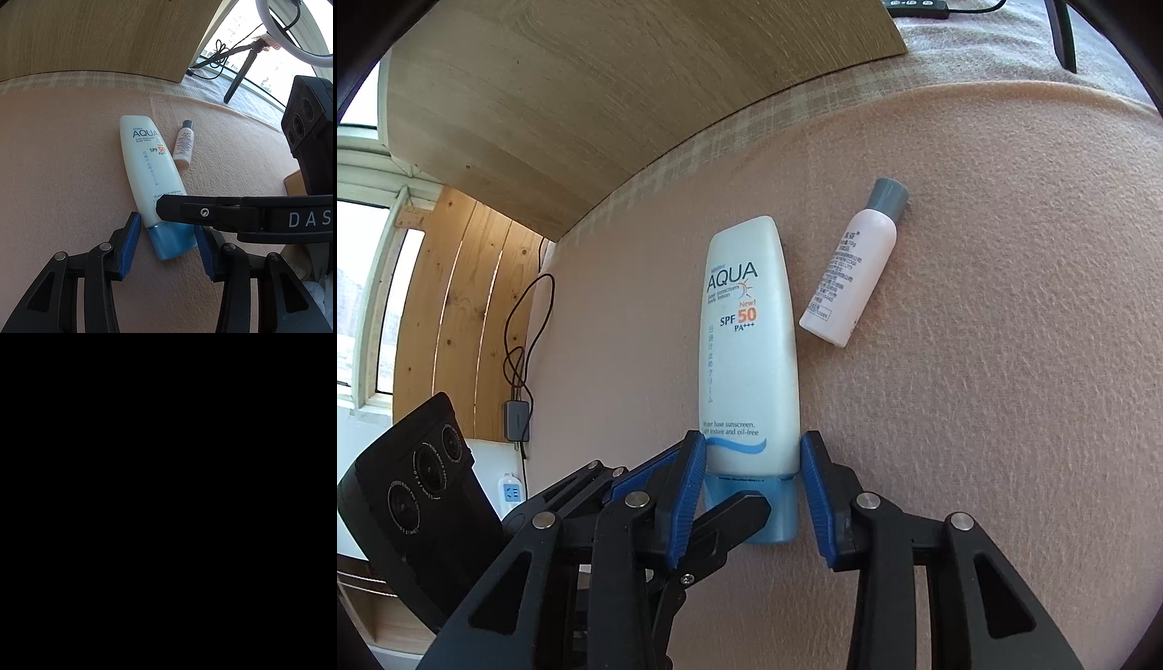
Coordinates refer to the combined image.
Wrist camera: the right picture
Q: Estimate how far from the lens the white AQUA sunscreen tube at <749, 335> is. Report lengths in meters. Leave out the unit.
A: 0.126
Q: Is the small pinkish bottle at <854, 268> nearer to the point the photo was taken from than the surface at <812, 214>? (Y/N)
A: Y
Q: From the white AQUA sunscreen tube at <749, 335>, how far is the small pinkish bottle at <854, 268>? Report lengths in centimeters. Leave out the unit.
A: 4.8
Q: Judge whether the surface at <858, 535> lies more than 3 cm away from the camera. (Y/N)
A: Y
